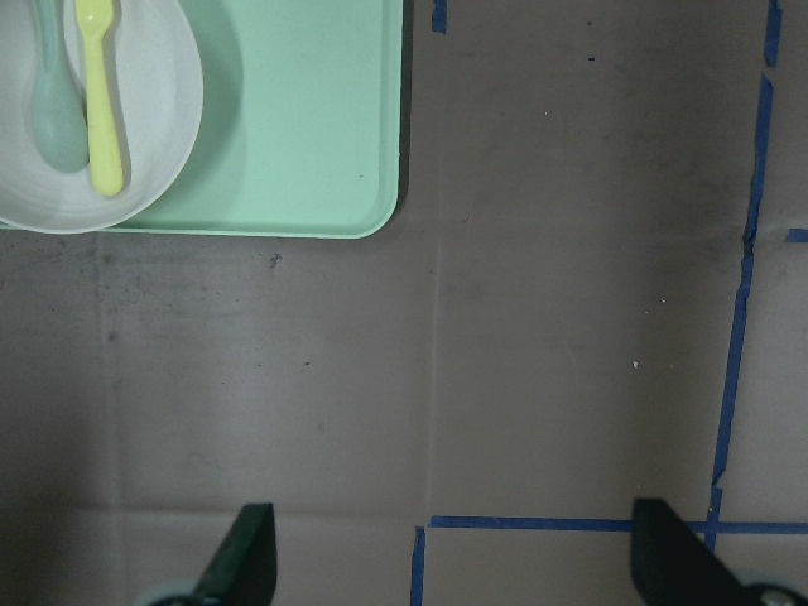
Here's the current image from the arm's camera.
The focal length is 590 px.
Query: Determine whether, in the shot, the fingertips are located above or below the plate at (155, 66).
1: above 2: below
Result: 2
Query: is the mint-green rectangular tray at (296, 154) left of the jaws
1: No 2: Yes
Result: 2
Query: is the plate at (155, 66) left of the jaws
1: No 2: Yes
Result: 2
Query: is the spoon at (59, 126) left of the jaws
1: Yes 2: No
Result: 1
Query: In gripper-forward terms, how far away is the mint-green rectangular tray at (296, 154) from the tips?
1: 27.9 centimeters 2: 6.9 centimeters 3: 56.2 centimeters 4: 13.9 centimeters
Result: 1
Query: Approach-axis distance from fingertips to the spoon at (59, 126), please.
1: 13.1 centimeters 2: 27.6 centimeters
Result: 2
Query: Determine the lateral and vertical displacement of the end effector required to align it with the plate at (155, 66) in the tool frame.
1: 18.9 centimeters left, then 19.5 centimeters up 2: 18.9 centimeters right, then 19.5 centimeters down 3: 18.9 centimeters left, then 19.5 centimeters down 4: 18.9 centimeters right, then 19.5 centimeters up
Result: 1
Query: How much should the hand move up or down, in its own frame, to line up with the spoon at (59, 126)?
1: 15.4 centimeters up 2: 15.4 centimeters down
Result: 1
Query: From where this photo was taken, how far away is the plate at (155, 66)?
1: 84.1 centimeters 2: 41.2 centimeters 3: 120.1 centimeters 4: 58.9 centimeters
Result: 2
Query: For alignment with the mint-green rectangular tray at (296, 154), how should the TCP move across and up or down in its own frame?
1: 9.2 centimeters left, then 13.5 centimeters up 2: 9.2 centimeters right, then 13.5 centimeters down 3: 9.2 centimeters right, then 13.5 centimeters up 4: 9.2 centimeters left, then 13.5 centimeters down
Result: 1
